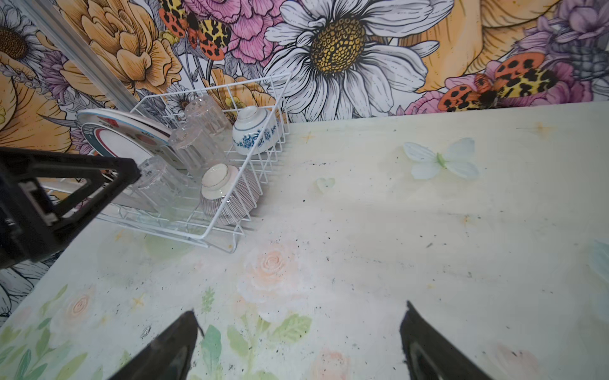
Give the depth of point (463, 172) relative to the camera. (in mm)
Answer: 320 mm
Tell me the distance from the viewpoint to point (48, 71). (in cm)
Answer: 50 cm
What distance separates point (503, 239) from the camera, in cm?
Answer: 26 cm
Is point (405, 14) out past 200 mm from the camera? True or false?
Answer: True
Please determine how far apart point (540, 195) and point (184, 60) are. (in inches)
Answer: 27 in
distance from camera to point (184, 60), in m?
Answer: 0.50 m
